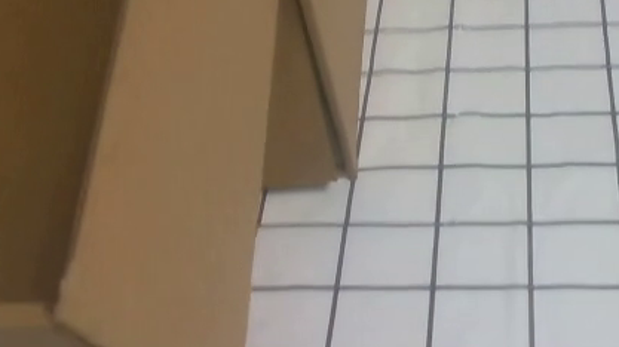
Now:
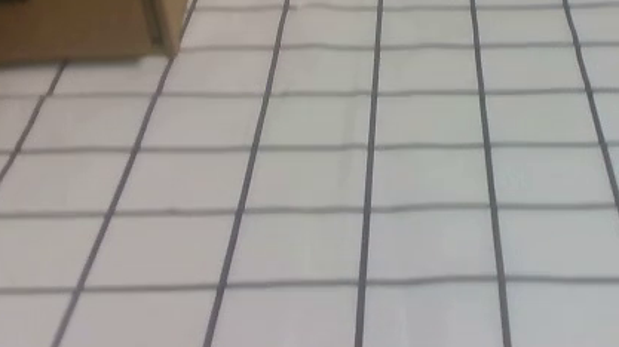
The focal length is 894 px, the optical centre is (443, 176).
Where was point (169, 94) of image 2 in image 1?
[357, 224]
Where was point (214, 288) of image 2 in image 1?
out of view
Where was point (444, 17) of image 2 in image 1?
[587, 124]
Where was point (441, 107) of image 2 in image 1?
[590, 238]
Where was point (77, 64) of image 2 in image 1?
[277, 190]
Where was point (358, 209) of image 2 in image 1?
out of view
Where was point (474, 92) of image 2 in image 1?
[618, 220]
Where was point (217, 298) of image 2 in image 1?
out of view
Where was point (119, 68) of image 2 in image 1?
[311, 193]
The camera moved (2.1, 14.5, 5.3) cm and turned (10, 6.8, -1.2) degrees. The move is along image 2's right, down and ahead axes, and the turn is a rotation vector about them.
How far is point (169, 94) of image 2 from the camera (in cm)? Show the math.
In image 1: (357, 224)
Lens distortion: small
Without the rotation = (357, 224) rotated by (-10, -6.8, 1.2) degrees = (242, 383)
Disparity in y = 383 - 94 = 289 px
Pixels from centre = 383 - 176 = 207 px
Depth = (focal length * move down - pixels from centre * move ahead) / disparity = (894 * 14.5 - 207 * 5.3) / 289 = (12963 - 1097.1) / 289 = 11865.9 / 289 = 41.1 cm
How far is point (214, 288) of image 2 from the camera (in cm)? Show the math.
In image 1: out of view, so can't triangulate
Depth ≈ 32.0 cm
